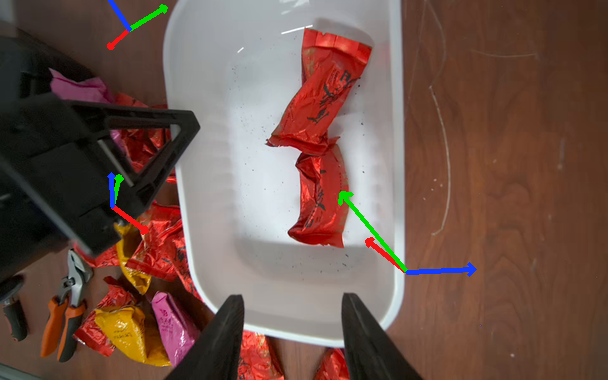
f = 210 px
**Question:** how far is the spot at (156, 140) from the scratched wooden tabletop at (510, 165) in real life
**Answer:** A string stretched from the scratched wooden tabletop at (510, 165) to the spot at (156, 140) would measure 0.322 m.

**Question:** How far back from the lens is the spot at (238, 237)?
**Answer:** The camera is separated from the spot at (238, 237) by 0.231 m.

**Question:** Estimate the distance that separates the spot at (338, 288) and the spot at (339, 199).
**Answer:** The segment joining the spot at (338, 288) and the spot at (339, 199) has a length of 0.084 m.

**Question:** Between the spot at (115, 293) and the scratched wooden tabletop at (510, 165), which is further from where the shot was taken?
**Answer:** Looking at the scratched wooden tabletop at (510, 165) and the spot at (115, 293), the one further back is the spot at (115, 293).

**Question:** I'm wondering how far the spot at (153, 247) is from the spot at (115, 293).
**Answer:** The estimated distance from the spot at (153, 247) to the spot at (115, 293) is 0.137 m.

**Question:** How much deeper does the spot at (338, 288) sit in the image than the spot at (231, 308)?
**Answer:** Behind the spot at (231, 308), at a greater camera distance, sits the spot at (338, 288), by 0.119 m.

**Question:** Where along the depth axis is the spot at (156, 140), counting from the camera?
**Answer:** The distance between the lens and the spot at (156, 140) is 0.229 m.

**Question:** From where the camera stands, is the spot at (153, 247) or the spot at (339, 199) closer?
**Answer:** Checking the spot at (153, 247) against the spot at (339, 199), the one with less depth is the spot at (339, 199).

